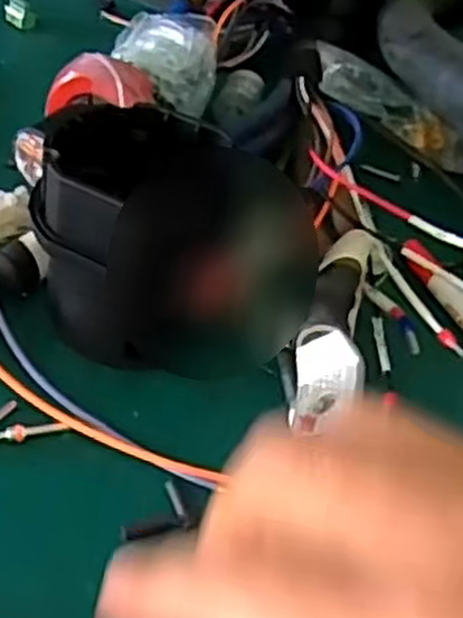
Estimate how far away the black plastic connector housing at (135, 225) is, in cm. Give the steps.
Endpoints: (149, 106), (149, 368)
True size ≈ 9.6 cm
Size in pixels = 368 - 106 = 262 px
Focal length ≈ 840 px
Depth = focal length × true size / size in pixels = 840 × 9.6 / 262 = 30.8 cm
